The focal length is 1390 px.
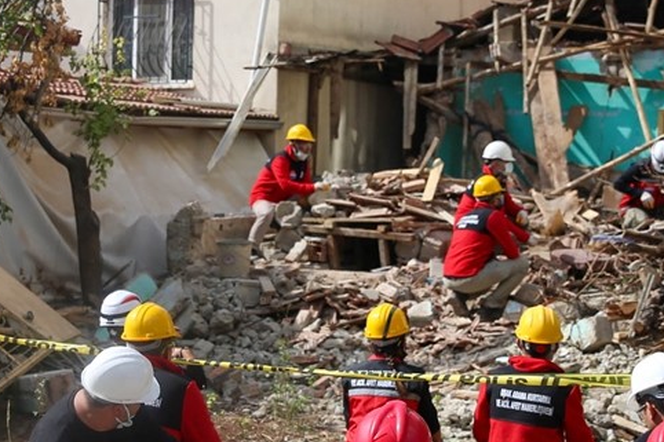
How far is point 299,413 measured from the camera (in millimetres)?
11272

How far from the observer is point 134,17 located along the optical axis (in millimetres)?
21219

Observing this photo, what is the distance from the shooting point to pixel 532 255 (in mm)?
13618

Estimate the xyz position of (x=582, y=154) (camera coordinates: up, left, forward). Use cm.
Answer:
(93, -352, 1981)

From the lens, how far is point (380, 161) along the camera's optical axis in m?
21.9

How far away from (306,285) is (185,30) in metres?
7.29

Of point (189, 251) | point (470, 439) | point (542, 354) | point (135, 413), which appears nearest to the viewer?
point (135, 413)

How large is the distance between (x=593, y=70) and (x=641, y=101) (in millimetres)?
910

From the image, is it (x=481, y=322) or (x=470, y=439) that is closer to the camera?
(x=470, y=439)

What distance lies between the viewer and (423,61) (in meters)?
21.0

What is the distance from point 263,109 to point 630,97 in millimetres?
5091

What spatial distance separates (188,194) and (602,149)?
5829 mm

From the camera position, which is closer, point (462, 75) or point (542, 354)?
point (542, 354)

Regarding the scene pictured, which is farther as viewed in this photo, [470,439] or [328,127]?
[328,127]

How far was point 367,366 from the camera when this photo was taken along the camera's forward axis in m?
7.69

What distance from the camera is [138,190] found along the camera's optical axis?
18.0 metres

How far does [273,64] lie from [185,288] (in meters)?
5.85

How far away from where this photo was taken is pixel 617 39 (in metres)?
19.0

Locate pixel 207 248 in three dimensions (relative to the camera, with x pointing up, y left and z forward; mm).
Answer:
(-314, 1415, 15745)

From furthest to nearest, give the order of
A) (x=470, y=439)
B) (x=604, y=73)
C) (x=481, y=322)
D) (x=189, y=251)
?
(x=604, y=73) → (x=189, y=251) → (x=481, y=322) → (x=470, y=439)

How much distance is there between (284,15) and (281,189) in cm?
418

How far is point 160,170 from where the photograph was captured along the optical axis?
1835 cm

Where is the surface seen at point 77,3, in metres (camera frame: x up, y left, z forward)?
(3.32, 3.89, 21.27)
